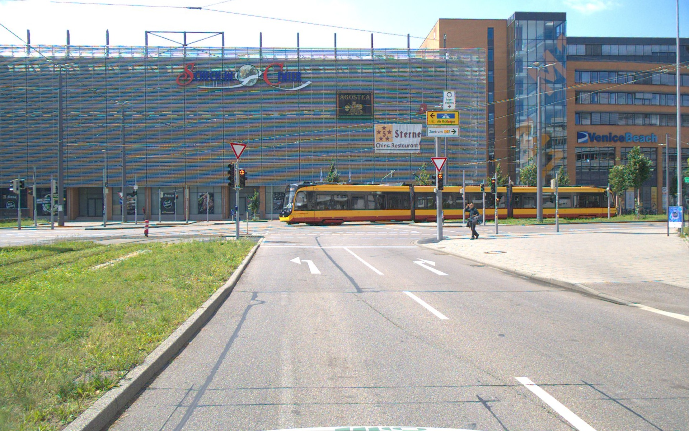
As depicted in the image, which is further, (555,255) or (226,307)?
(555,255)

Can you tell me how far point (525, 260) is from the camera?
16.7 metres

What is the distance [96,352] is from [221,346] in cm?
138

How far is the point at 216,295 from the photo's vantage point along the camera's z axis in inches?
376

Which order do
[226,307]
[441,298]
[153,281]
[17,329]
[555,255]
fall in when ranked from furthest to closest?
[555,255] → [153,281] → [441,298] → [226,307] → [17,329]

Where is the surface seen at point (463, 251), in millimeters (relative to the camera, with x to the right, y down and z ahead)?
(4031, 1355, 20604)

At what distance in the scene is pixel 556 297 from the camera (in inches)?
424

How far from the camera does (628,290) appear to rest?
36.9 ft

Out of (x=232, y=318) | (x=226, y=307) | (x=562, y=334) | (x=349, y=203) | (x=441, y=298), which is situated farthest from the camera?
(x=349, y=203)

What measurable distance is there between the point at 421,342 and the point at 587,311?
3687 millimetres

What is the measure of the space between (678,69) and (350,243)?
15.3 metres

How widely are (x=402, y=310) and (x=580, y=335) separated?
2.69 m

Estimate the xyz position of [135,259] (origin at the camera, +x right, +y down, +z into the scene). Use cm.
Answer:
(-600, 126, 1617)

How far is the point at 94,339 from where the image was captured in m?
5.98

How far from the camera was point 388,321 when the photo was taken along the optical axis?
8.23 meters

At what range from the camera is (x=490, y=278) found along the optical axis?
1377 centimetres

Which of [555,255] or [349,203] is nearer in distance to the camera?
[555,255]

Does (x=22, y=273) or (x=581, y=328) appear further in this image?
(x=22, y=273)

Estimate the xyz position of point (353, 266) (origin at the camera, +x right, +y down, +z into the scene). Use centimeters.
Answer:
(10, 144, 1614)

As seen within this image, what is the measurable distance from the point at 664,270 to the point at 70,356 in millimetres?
12924

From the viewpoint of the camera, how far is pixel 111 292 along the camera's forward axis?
10136 millimetres

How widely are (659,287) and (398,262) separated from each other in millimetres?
7607

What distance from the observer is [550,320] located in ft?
27.2
